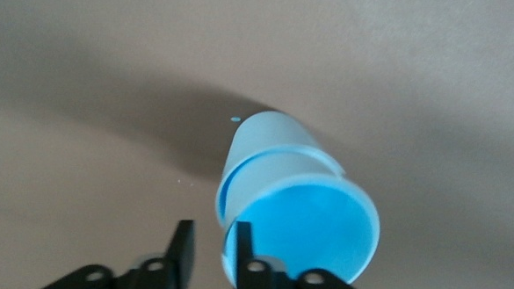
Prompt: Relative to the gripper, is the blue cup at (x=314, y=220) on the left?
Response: No

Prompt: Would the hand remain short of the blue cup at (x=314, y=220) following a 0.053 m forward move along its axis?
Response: No

